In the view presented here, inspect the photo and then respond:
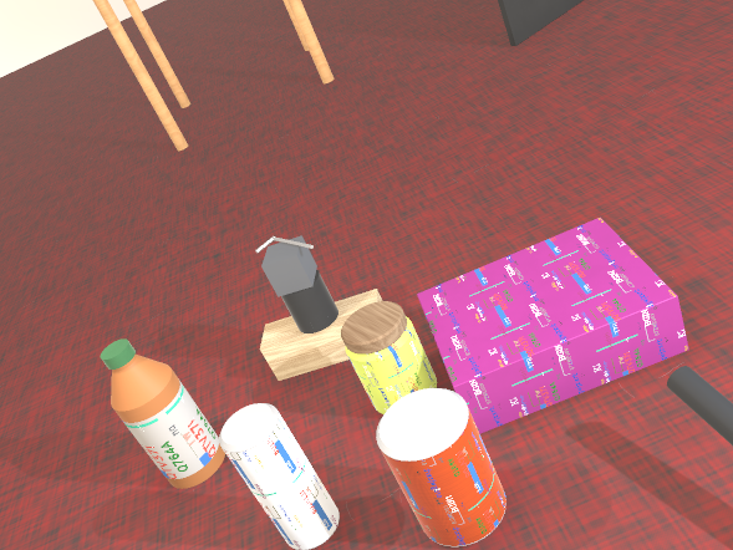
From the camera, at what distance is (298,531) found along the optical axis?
64.3cm

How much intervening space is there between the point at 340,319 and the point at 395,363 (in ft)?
0.487

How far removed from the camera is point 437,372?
79.0 cm

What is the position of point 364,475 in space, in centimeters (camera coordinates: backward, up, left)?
(-70.8, -18.7, 0.2)

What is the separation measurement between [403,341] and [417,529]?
6.76 inches

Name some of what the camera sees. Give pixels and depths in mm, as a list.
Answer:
- can (279, 475): 612 mm
- cylinder (311, 306): 830 mm
- jar (386, 354): 712 mm

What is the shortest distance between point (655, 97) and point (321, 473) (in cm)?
74.2

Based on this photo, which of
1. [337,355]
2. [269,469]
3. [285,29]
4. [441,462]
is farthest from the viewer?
[285,29]

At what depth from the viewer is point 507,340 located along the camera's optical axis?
689mm

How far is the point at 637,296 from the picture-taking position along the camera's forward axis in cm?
67.0

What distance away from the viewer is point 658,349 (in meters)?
0.677

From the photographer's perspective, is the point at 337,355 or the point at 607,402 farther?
the point at 337,355

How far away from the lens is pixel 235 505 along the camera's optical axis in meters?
0.742

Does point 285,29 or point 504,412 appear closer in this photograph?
point 504,412

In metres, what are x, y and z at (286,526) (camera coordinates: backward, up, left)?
(-0.641, -0.212, 0.067)

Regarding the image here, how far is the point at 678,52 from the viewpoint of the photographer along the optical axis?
47.36 inches

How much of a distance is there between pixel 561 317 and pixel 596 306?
0.104ft

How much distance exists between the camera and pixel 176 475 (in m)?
0.782
